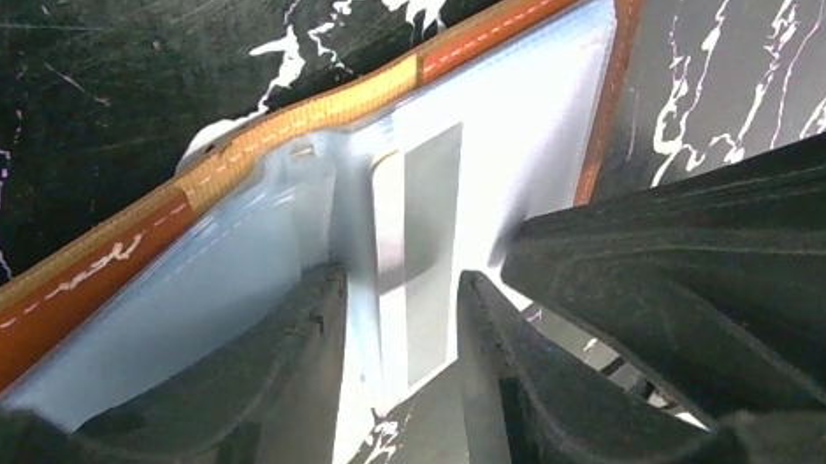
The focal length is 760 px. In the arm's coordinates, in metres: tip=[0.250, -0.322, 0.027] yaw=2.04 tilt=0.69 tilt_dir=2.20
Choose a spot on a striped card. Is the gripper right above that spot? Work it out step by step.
Striped card: at (426, 199)
Going straight down, the gripper lands at: (392, 277)
Gap right in the picture ≈ 0.009 m
Gap up in the picture ≈ 0.017 m
Picture right, in the arm's axes = (cos(yaw), sin(yaw)) = (cos(2.04), sin(2.04)) = (-0.452, 0.892)
Picture up, in the arm's axes = (-sin(yaw), cos(yaw)) = (-0.892, -0.452)
Move = gap right * picture right + gap up * picture up = 0.009 * (-0.452, 0.892) + 0.017 * (-0.892, -0.452) = (-0.019, 0.000) m
Goal = tip + move = (0.250, -0.322) + (-0.019, 0.000) = (0.231, -0.322) m
Length of the move = sqrt((-0.019)^2 + 0.000^2) = 0.019 m
Lined up (within 0.02 m)? 0.019 < 0.02, so yes
